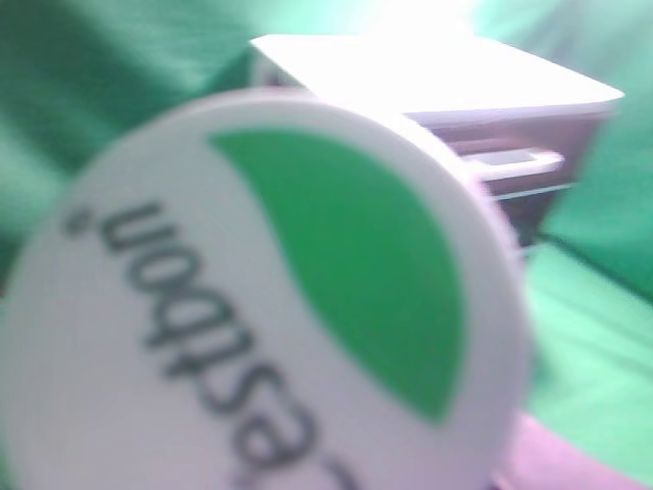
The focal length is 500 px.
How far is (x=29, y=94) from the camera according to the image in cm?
49.4

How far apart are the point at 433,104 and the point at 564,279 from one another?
450 mm

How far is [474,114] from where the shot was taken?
45.3cm

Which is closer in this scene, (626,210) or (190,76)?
(190,76)

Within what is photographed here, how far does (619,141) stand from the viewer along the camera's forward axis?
73.0 centimetres

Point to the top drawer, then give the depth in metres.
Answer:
[514, 158], 0.484 metres

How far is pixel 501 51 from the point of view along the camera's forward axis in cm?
66.6

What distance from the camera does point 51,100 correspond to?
0.507m

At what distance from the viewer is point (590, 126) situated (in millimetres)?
540

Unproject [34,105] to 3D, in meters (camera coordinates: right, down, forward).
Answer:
(-0.289, -0.122, 0.502)

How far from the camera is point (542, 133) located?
1.674 ft

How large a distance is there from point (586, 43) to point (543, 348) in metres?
0.449

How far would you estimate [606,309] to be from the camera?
27.71 inches

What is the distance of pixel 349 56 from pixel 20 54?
0.320 meters

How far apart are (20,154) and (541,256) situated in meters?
0.719

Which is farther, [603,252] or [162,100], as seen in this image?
[603,252]

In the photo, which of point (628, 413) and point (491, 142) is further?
point (628, 413)

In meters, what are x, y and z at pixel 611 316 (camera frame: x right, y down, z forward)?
(0.390, 0.121, 0.692)
